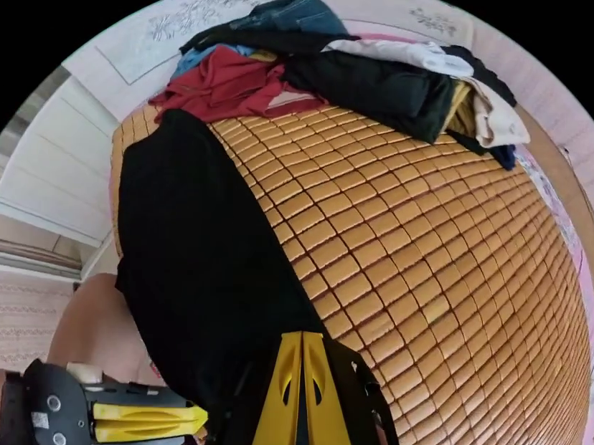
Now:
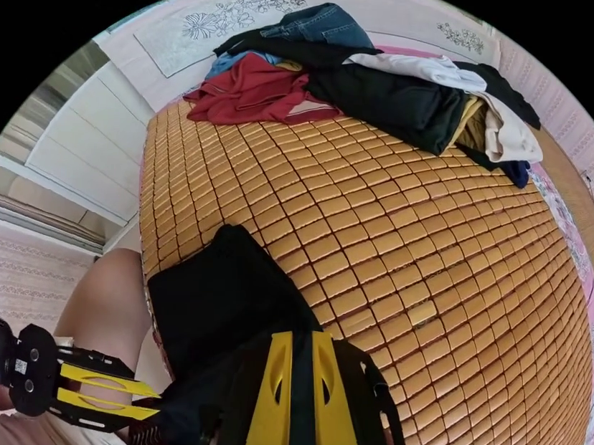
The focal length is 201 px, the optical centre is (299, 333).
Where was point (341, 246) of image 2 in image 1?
[348, 249]
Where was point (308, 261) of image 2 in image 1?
[316, 268]
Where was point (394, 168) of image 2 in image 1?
[391, 159]
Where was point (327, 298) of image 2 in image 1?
[341, 306]
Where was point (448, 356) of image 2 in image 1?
[463, 347]
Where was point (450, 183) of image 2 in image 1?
[446, 171]
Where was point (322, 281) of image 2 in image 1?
[334, 289]
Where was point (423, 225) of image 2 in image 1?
[427, 218]
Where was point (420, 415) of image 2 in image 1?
[443, 407]
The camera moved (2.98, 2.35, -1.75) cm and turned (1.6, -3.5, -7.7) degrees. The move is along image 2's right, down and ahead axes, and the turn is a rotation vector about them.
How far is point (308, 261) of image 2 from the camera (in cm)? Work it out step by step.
Match in image 1: (316, 268)
Lens distortion: small
Corrected for the turn = (316, 268) rotated by (-1.6, 3.5, 7.7) degrees = (336, 277)
Shift in x = 336 - 308 = 28 px
Pixels from centre = 336 - 299 = 37 px
Depth = (focal length * move right - pixels from centre * move ahead) / shift = (201 * 2.98 - 37 * (-1.75)) / 28 = (598.98 - (-64.75)) / 28 = 663.73 / 28 = 23.7 cm
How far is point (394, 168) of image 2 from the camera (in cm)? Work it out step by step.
Match in image 1: (391, 159)
Lens distortion: too large to triangulate
Depth by eye ~ 21.4 cm
